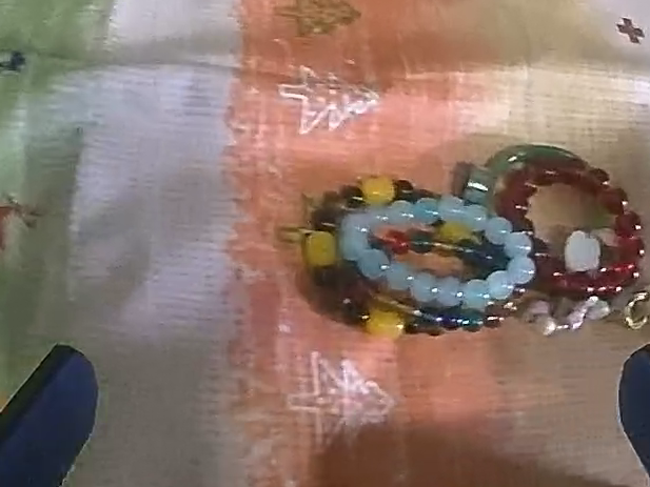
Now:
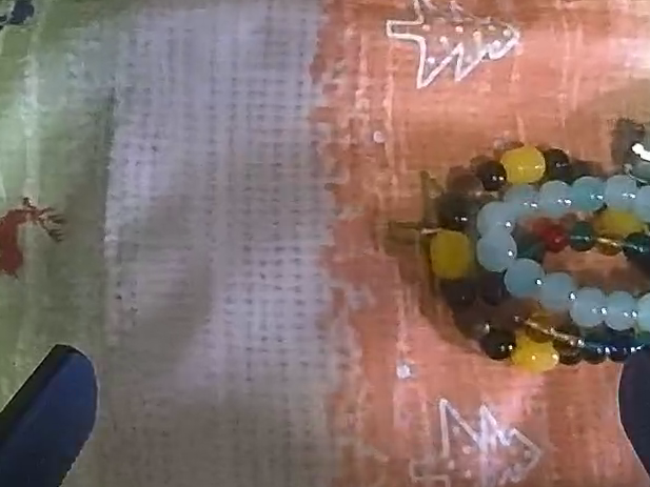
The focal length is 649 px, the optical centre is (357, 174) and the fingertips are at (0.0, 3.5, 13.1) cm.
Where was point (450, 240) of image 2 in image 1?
[320, 239]
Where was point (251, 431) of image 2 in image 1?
[168, 365]
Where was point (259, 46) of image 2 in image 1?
[189, 99]
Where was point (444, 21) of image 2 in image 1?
[322, 86]
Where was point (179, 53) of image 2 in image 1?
[131, 99]
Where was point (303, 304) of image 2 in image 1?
[212, 278]
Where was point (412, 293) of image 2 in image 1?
[292, 275]
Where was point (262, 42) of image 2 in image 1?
[191, 96]
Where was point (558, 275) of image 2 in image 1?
[400, 263]
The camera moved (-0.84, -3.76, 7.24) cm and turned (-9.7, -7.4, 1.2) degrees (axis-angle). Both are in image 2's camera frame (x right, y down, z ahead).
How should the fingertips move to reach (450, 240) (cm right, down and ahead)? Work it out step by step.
In image 1: (320, 239)
Lens distortion: small
With the camera's turn undone = (320, 239) rotated by (9.7, 7.4, -1.2) degrees = (404, 129)
Parallax in y = 129 - 240 = -111 px
Pixels from centre = 129 - 174 = -45 px
Depth = (focal length * move down - pixels from centre * move ahead) / parallax = (649 * (-3.76) - (-45) * 7.24) / (-111) = (-2440.24 - (-325.8)) / (-111) = -2114.44 / (-111) = 19.0 cm
Right of the camera = (x - centre x) * depth / focal length = (450 - 357) * 19.0 / 649 = 2.7 cm
Down from the camera = (y - centre y) * depth / focal length = (240 - 174) * 19.0 / 649 = 1.9 cm
From the fingertips = (right, down, depth) - fingertips = (2.7, 1.9, 19.0) - (0.0, 3.5, 13.1) = (2.7, -1.6, 5.9) cm
Would the fingertips close on that exact spot? no
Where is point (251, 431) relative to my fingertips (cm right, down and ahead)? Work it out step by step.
In image 1: (168, 365)
Lens distortion: significant, but it mostly cancels in the depth
With the camera's turn undone = (168, 365) rotated by (9.7, 7.4, -1.2) degrees = (264, 249)
Parallax in y = 249 - 431 = -182 px
Pixels from centre = 249 - 174 = 75 px
Depth = (focal length * move down - pixels from centre * move ahead) / parallax = (649 * (-3.76) - 75 * 7.24) / (-182) = (-2440.24 - 543) / (-182) = -2983.24 / (-182) = 16.4 cm
Right of the camera: about -2.9 cm
Down from the camera: about 7.0 cm
From the fingertips = (right, down, depth) - fingertips = (-2.9, 7.0, 16.4) - (0.0, 3.5, 13.1) = (-2.9, 3.5, 3.3) cm
Would the fingertips close on that exact spot? no
